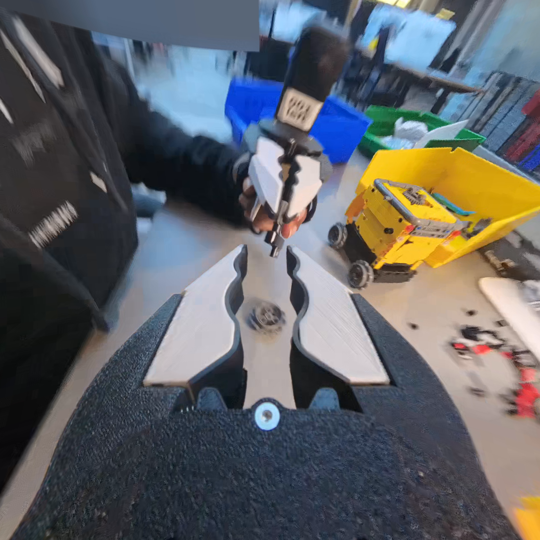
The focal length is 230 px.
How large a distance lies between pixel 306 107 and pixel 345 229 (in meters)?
0.170

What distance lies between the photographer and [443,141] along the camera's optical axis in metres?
0.544

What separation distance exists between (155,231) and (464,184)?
0.649 meters

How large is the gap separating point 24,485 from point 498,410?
0.404m

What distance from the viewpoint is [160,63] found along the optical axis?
3621 mm

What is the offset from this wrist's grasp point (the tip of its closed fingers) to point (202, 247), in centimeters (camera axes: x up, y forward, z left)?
(1.7, 16.4, 9.5)

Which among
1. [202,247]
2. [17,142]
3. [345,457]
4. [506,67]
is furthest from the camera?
[506,67]

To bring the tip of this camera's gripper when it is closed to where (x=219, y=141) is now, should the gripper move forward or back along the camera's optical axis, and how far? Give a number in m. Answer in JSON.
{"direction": "forward", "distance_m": 0.184}

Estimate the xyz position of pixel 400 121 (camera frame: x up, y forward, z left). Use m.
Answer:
(0.417, 0.638, -0.367)

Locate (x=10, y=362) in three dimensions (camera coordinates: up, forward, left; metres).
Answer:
(-0.063, 0.154, 0.176)

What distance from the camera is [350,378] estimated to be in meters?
0.063

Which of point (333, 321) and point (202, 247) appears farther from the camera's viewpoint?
point (202, 247)

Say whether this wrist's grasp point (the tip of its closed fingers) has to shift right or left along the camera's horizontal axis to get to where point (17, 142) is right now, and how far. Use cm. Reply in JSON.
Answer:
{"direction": "left", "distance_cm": 16.5}

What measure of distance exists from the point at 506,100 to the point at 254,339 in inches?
234.30

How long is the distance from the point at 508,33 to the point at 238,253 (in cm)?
655.3

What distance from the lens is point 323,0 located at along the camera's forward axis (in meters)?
3.804

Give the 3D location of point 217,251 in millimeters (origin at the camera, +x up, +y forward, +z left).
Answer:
(26, 317, 74)

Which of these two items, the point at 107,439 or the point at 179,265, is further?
the point at 179,265

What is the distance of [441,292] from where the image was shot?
13.35 inches

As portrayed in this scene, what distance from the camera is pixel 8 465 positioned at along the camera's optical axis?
0.159 metres

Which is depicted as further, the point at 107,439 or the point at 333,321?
the point at 333,321

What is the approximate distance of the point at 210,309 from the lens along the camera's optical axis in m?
0.086

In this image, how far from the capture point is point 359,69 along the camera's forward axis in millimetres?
3542

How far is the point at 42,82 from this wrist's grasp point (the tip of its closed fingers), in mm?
208

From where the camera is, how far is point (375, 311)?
0.087m

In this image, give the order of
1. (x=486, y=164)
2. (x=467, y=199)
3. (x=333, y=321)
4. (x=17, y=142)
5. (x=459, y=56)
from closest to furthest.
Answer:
(x=333, y=321) < (x=17, y=142) < (x=486, y=164) < (x=467, y=199) < (x=459, y=56)

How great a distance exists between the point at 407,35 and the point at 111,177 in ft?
14.802
